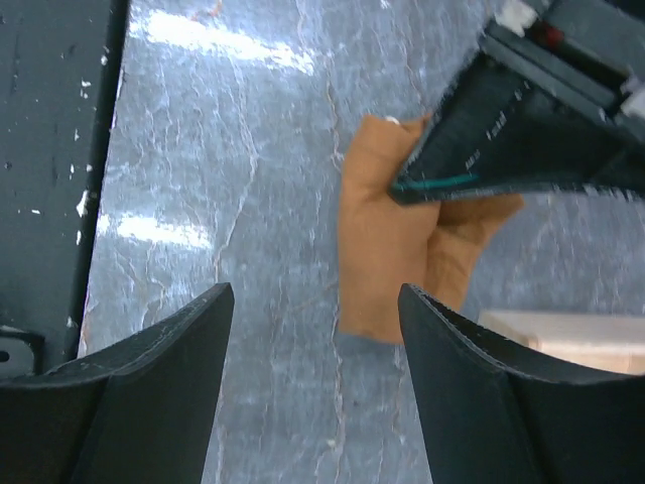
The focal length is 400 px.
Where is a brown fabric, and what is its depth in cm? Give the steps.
Pixel: (426, 246)
Edges: (340, 196), (469, 276)
Apparent size = sqrt((469 - 340)^2 + (276 - 196)^2) = 152 px
Physical size ≈ 8.1 cm
Distance = focal length * physical size / apparent size = 400 * 8.1 / 152 = 21.3 cm
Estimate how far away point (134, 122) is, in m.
0.200
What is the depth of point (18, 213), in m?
0.196
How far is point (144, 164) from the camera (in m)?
0.203
